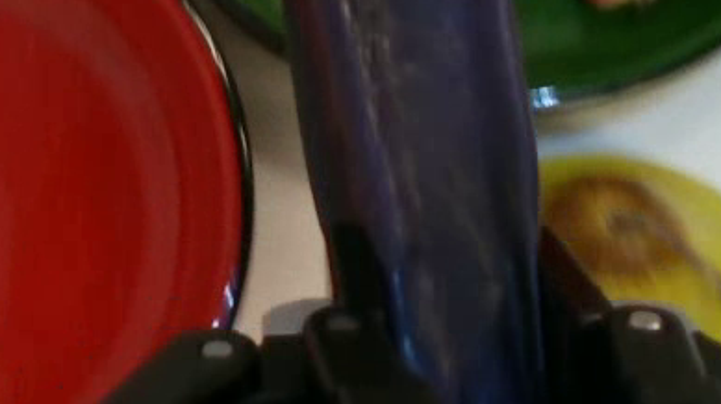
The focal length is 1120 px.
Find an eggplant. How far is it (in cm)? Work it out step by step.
Location: (403, 45)
Endpoints: (303, 140), (528, 103)
Span in pixels = √((528 − 303)² + (140 − 103)²) = 228 px
True span ≈ 3.5 cm
Depth = focal length × true span / span in pixels = 1120 × 3.5 / 228 = 17.2 cm
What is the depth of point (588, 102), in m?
0.33
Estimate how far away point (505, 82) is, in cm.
16.9
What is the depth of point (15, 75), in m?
0.37
